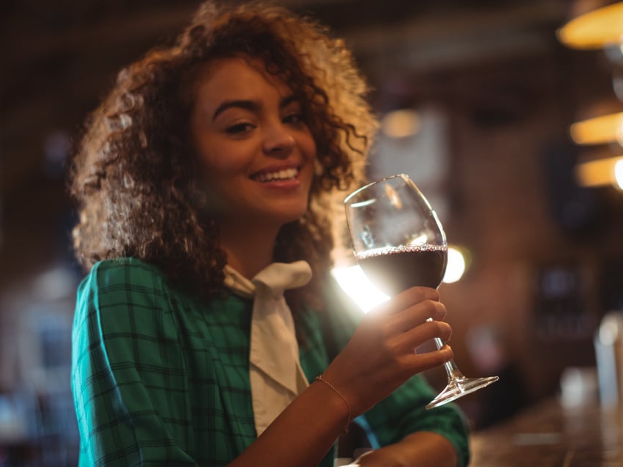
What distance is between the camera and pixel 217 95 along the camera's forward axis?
140 centimetres

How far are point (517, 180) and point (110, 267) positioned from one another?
800cm

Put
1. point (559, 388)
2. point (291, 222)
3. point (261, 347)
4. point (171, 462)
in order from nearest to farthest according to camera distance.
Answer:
point (171, 462)
point (261, 347)
point (291, 222)
point (559, 388)

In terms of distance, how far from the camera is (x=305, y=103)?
1.49 metres

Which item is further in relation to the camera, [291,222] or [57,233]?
[57,233]

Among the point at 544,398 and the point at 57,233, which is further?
the point at 57,233

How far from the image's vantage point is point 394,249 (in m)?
1.09

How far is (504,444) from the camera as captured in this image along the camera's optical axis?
5.72 feet

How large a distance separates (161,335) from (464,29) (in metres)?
7.42

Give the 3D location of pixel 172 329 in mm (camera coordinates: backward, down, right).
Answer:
(-1196, 148, -212)

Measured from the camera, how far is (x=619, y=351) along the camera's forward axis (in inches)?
106

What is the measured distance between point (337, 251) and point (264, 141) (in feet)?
1.41

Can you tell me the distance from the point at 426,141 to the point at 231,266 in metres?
7.72

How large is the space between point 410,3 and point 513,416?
4324 millimetres

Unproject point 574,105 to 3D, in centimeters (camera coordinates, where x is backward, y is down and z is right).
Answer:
(-844, -139, 285)

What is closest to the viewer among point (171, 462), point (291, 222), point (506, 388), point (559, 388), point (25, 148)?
point (171, 462)

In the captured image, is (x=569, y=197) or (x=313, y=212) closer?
(x=313, y=212)

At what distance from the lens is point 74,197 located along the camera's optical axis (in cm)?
168

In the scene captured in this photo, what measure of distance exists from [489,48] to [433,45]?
2.03ft

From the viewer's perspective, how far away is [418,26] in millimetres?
8044

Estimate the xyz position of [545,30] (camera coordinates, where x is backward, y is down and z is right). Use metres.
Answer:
(-8.38, -2.19, 2.52)

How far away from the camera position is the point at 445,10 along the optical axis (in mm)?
8051

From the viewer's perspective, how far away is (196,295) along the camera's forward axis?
4.27 ft
